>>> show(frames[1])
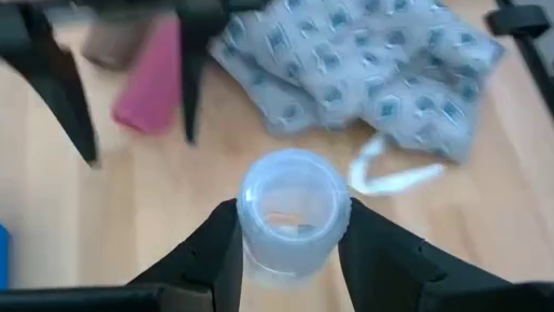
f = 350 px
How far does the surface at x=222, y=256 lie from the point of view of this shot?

6.9 centimetres

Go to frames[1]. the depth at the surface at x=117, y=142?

29.6 centimetres

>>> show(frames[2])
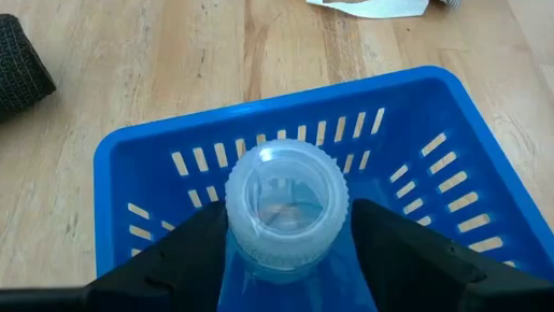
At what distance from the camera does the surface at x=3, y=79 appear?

13.1 centimetres

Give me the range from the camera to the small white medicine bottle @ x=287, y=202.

9.9 centimetres

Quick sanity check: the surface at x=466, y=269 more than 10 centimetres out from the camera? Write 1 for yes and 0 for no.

0

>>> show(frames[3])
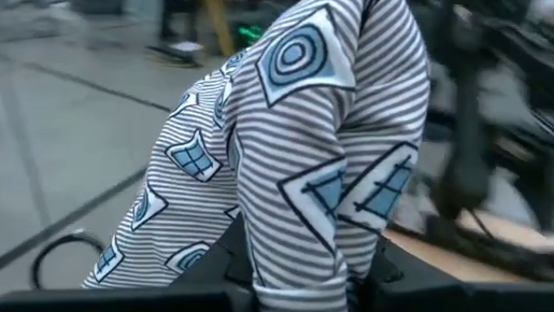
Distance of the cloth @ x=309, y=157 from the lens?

6.6 centimetres

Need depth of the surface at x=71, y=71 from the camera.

361.6 centimetres

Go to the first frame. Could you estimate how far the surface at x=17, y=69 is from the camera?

16.1 centimetres

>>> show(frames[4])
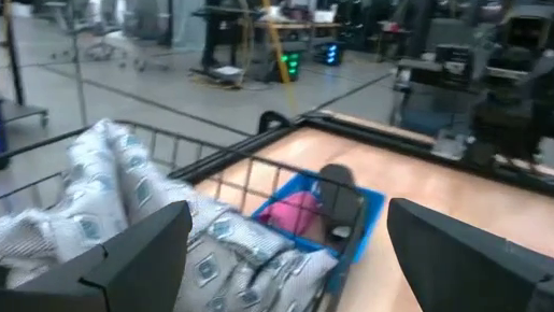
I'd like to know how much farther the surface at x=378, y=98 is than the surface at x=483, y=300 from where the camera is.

421.1 centimetres

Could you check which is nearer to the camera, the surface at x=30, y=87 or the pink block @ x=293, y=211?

The pink block @ x=293, y=211

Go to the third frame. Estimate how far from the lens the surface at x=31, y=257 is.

152.3 centimetres

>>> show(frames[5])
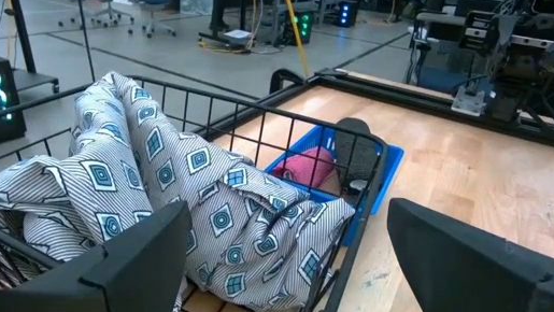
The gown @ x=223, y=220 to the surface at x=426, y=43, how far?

106.7 centimetres

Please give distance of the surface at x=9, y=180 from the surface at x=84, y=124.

6.2 centimetres

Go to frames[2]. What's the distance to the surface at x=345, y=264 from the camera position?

14.6 centimetres

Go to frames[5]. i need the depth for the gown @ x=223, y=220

23.4 centimetres

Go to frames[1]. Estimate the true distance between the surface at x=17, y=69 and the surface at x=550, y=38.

48.2 centimetres

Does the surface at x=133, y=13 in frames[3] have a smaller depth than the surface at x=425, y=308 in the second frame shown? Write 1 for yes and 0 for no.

0

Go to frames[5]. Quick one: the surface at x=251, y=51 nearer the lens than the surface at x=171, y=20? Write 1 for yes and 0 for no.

1

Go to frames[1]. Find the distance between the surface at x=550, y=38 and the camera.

38.4 centimetres

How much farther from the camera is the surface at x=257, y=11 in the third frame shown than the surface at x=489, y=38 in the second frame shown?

509.6 centimetres

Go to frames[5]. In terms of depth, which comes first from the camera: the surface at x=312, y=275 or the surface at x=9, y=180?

The surface at x=9, y=180

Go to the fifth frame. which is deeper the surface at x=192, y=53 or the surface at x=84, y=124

The surface at x=192, y=53

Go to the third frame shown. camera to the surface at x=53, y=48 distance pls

419.1 centimetres

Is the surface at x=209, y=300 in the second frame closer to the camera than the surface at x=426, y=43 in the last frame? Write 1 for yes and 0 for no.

1

